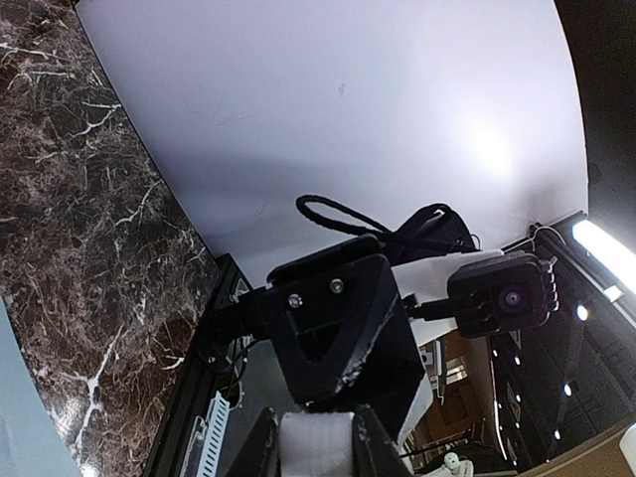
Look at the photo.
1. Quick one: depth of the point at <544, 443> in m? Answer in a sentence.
The camera sees the point at <544, 443> at a depth of 3.743 meters.
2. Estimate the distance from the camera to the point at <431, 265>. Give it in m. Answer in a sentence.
In this image, the depth of the point at <431, 265> is roughly 0.228 meters.
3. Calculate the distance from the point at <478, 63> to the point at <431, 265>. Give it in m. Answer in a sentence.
The point at <478, 63> and the point at <431, 265> sit about 0.585 meters from each other.
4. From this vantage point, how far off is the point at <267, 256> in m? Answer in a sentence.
Measured from the camera, the point at <267, 256> is 0.800 meters away.
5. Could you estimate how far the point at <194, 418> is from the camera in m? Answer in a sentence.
The point at <194, 418> lies at roughly 0.440 meters from the camera.
